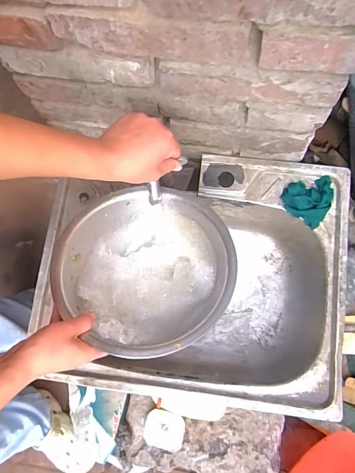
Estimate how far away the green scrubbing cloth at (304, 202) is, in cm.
61.4
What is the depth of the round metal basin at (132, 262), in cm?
52.0
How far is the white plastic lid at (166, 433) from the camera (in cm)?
80.4
